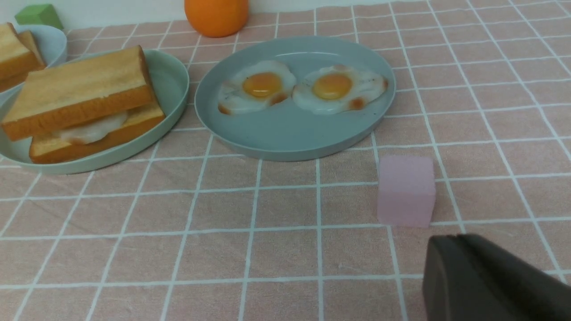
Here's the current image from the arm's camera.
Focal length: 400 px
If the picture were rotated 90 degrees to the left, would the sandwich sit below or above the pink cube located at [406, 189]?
below
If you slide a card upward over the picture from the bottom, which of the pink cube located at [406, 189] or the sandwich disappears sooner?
the pink cube
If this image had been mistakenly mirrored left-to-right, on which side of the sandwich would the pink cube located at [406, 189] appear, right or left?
left
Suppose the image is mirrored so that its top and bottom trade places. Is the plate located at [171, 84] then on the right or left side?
left
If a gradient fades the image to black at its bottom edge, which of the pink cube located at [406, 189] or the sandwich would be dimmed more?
the pink cube
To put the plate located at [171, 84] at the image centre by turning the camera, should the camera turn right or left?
left
